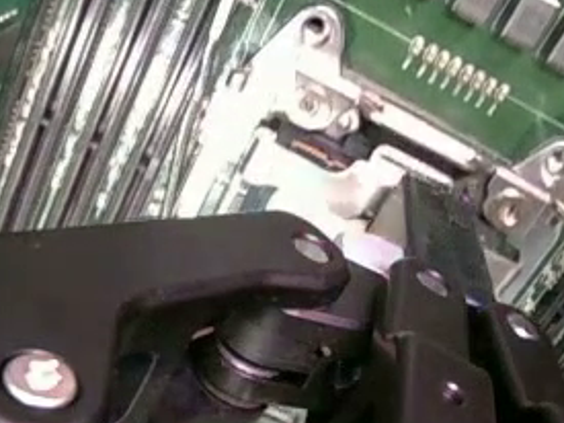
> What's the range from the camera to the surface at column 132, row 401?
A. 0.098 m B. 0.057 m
A.
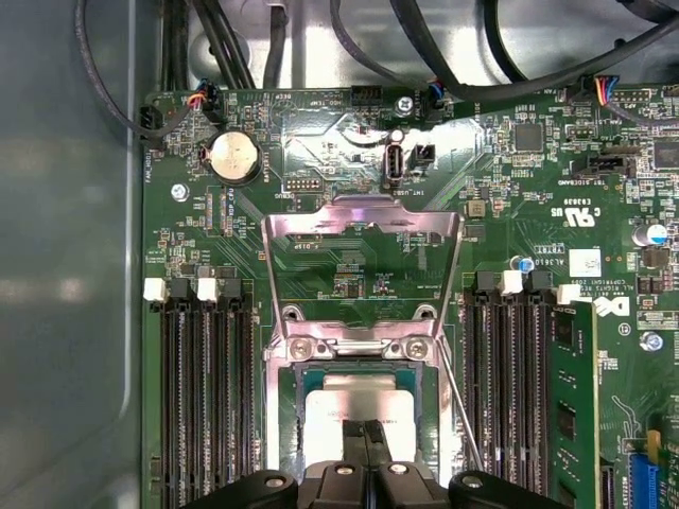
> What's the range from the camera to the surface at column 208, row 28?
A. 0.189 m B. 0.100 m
A.
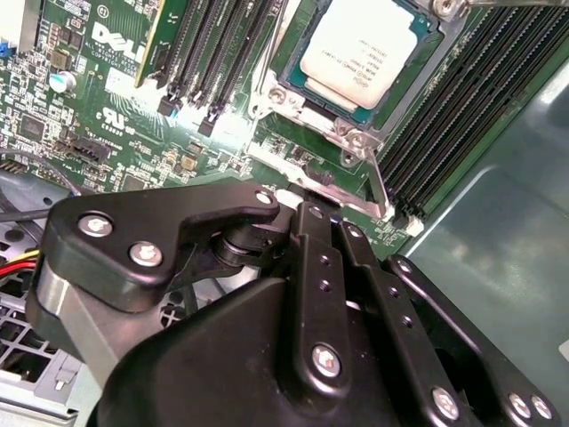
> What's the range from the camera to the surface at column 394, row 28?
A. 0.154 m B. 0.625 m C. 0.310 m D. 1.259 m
A.
